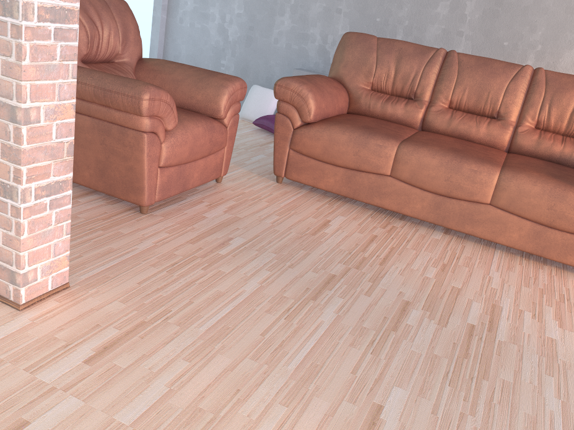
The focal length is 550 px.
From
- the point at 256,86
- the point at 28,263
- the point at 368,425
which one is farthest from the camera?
the point at 256,86

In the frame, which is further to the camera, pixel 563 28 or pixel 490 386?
pixel 563 28

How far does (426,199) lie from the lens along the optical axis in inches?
121

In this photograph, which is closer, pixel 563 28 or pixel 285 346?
pixel 285 346

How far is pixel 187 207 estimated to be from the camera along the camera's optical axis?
2819 mm

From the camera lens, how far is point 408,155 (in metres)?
3.04

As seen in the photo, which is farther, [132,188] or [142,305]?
[132,188]

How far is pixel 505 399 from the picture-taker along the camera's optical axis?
1763 mm

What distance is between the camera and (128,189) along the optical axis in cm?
259

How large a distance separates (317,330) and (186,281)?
1.78 ft

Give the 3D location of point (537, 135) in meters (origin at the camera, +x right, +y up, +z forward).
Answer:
(1.52, 0.49, 3.32)

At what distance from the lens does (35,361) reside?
5.12ft

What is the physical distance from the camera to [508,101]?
3.40 meters

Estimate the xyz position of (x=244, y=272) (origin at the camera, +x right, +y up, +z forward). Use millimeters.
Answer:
(-176, -237, 2266)

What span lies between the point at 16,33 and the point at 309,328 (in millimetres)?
1293

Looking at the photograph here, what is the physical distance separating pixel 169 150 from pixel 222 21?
302cm

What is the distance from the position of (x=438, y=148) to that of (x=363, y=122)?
0.54 meters

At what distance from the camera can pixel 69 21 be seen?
1590mm

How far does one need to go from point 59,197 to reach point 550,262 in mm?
2508

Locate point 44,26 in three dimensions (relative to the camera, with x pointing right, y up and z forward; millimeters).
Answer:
(-670, 521, 1521)

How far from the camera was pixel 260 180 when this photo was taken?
11.3 ft

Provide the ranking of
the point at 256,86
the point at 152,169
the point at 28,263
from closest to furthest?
the point at 28,263
the point at 152,169
the point at 256,86

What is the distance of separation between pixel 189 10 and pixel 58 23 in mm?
4041
